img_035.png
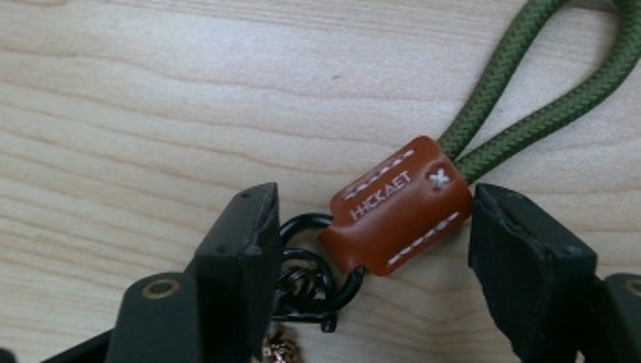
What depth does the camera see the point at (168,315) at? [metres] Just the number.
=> 0.061
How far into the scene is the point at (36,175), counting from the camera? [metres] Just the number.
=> 0.131
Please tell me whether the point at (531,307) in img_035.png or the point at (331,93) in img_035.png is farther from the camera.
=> point at (331,93) in img_035.png
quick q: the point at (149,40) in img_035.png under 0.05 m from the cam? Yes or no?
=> no
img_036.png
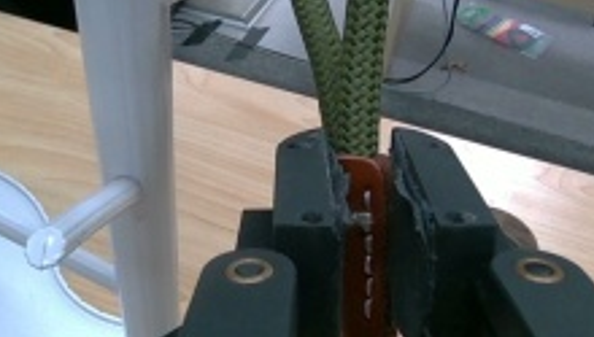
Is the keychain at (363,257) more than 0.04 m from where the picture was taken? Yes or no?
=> yes
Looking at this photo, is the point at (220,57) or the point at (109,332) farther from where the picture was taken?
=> point at (220,57)
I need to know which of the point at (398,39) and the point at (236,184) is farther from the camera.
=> point at (398,39)
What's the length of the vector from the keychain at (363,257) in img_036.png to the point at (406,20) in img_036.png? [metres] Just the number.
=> 1.680
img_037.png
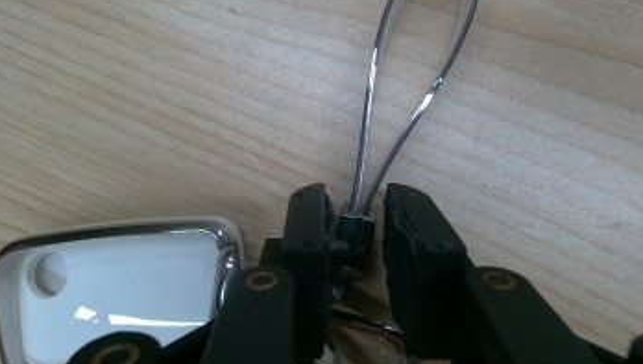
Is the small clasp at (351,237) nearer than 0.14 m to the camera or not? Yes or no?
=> yes
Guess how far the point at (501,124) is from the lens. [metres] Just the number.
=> 0.110
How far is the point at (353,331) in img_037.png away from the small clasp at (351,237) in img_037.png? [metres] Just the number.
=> 0.036
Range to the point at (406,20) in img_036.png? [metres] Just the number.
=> 1.683
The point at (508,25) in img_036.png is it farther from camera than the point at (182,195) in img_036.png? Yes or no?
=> yes
